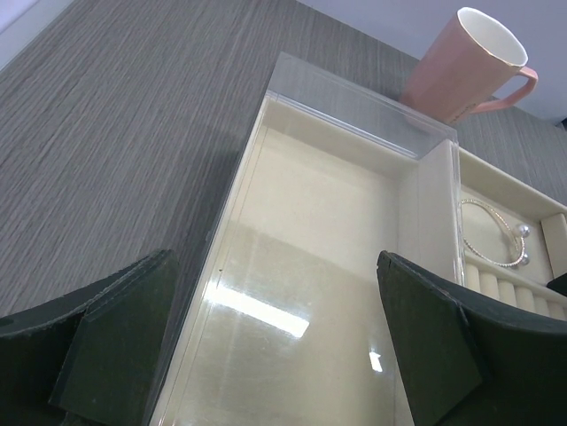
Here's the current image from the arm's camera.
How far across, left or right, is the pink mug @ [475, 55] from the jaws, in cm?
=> 18.1 centimetres to the right
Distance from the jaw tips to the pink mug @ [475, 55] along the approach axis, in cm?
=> 23.1 centimetres
